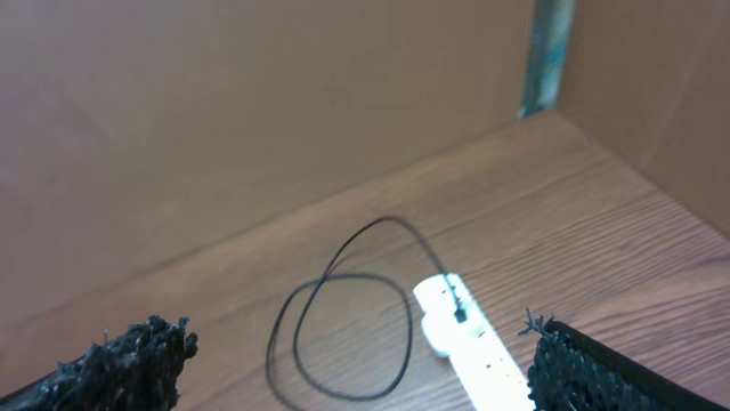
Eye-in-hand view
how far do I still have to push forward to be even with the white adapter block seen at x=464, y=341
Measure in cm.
Roughly 27 cm
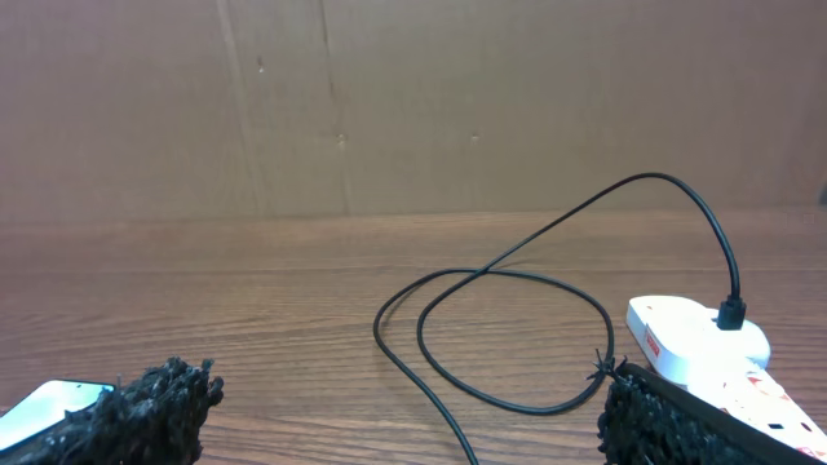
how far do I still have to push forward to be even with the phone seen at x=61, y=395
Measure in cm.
Roughly 18 cm
